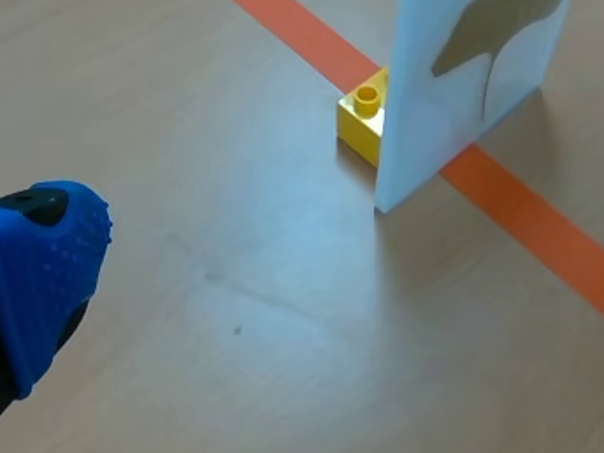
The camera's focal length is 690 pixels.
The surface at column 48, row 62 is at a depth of 279 millimetres.
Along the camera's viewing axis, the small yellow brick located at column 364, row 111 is 236 millimetres out.
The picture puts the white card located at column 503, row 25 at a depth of 204 millimetres.
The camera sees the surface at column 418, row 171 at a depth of 235 millimetres.
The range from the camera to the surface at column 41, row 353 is 100 millimetres.
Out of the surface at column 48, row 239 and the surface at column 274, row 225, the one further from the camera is the surface at column 274, row 225.
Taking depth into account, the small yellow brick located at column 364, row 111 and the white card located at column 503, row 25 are 55 millimetres apart.
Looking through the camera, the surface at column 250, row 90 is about 268 millimetres away.
